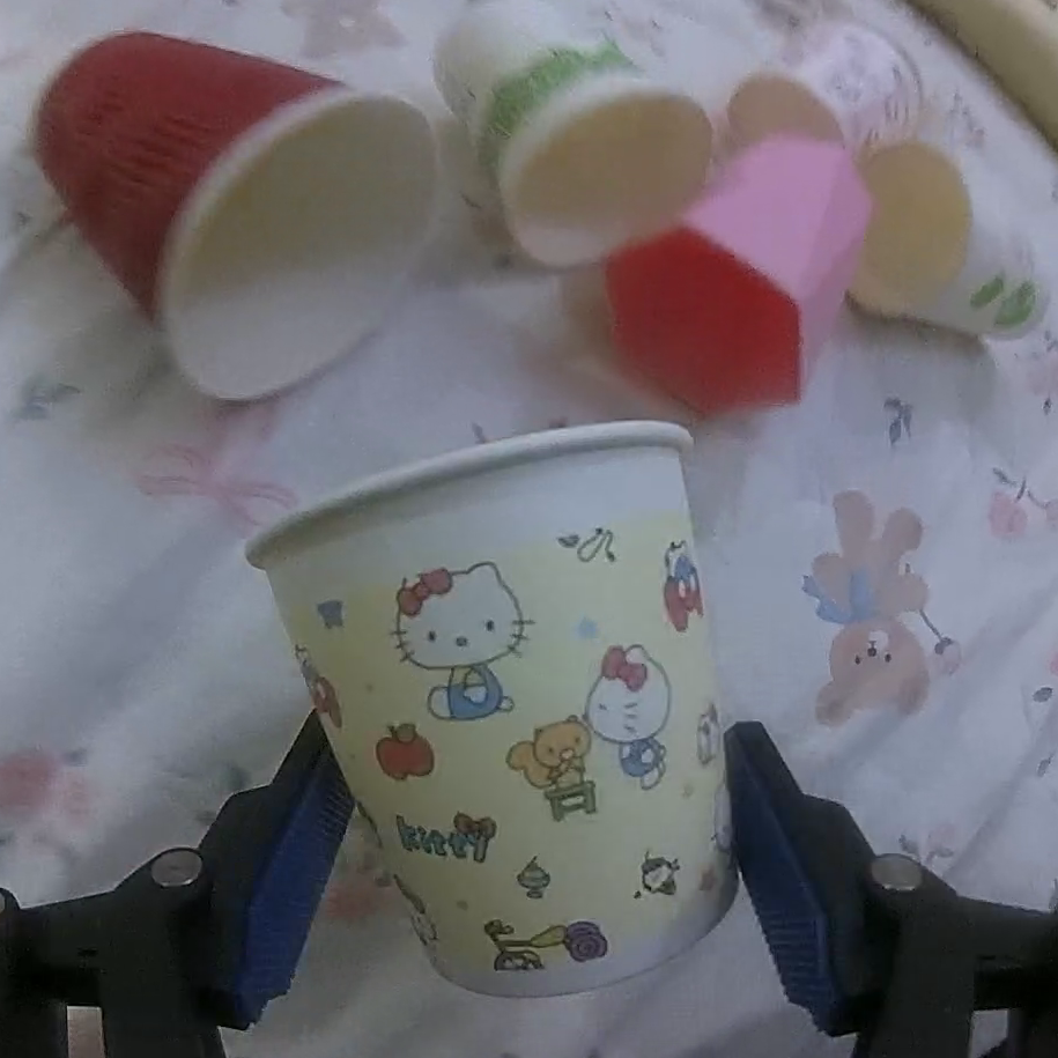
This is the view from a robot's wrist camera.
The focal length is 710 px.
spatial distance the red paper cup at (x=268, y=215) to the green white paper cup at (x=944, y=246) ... 21.3cm
